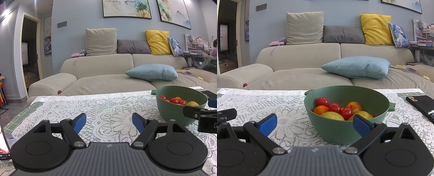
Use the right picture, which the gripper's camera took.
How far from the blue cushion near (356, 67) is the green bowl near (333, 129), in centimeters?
61.9 centimeters
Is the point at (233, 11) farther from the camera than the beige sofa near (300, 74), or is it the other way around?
the point at (233, 11)
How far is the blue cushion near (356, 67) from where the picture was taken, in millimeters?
761 millimeters
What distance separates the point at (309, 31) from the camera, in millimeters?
1307 millimeters
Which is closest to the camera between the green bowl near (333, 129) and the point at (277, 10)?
the green bowl near (333, 129)
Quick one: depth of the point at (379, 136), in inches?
2.8 inches
